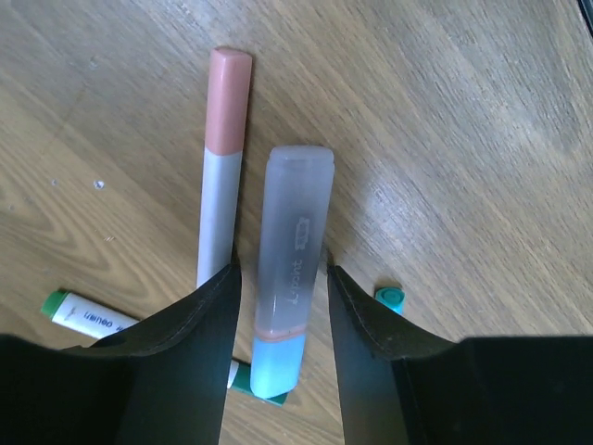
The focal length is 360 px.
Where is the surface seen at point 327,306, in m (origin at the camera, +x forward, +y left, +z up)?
(0.164, -0.013, -0.036)

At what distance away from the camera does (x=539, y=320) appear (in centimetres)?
16.6

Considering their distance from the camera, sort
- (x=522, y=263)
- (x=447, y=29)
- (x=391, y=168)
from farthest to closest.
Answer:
1. (x=522, y=263)
2. (x=391, y=168)
3. (x=447, y=29)

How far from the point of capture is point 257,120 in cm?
12.0

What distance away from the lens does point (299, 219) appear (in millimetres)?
126

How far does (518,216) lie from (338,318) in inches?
3.46

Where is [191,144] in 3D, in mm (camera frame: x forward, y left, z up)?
(125, 37, 29)

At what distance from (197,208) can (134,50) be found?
56mm

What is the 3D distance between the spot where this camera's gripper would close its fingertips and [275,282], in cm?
1.1

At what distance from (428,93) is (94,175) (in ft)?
0.40

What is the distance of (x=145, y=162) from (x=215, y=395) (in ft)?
0.27

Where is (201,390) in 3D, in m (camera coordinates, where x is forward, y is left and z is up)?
(0.085, 0.023, -0.038)

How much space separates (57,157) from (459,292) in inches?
6.62

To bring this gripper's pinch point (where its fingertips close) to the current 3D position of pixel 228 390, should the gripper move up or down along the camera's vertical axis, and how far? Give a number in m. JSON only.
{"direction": "down", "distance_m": 0.072}

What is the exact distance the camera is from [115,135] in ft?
0.41

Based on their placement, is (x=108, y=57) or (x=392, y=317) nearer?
(x=392, y=317)

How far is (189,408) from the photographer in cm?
7.5

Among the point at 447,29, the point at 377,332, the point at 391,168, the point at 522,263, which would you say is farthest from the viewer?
the point at 522,263

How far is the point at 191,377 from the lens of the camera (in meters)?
0.08

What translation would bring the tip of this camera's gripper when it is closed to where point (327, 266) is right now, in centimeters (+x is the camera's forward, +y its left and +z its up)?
(0.2, -1.8, 0.2)

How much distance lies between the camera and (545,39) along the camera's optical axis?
10.6 centimetres

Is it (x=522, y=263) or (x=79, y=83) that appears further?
(x=522, y=263)

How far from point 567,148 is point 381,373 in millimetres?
119

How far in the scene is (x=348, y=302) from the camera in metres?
0.10

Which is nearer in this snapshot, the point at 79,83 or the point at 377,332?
the point at 377,332

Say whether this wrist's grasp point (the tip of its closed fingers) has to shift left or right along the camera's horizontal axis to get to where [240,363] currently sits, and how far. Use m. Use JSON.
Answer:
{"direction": "left", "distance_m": 0.023}

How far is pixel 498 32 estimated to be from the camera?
10.6 centimetres
